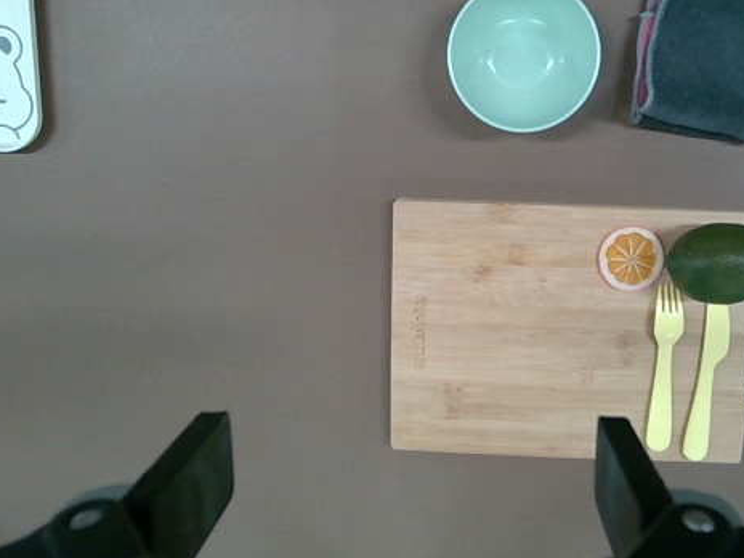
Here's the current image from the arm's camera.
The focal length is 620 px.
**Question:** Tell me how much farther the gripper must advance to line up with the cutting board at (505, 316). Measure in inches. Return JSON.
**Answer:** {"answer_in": 15.2}

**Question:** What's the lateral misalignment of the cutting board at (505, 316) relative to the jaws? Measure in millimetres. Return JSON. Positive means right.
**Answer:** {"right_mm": 55}

